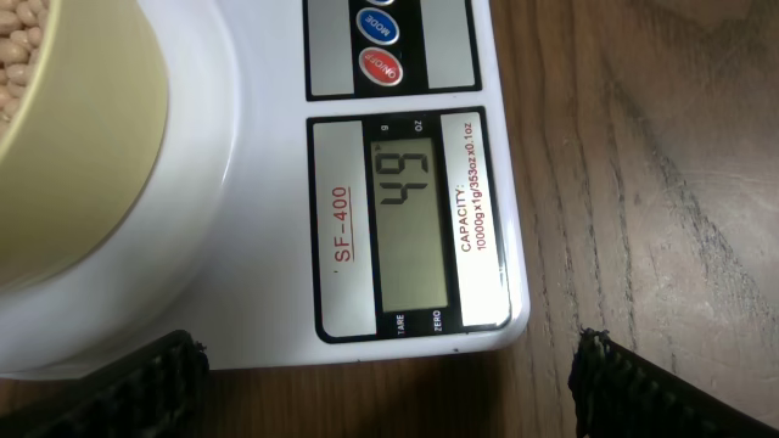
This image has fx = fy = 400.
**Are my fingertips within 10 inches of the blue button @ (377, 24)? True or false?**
True.

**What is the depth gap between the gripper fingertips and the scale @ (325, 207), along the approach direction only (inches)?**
1.4 inches.

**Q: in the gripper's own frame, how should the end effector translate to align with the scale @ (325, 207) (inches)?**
Left 0.7 inches / up 0.9 inches.

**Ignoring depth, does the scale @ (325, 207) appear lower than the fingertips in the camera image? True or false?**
False.

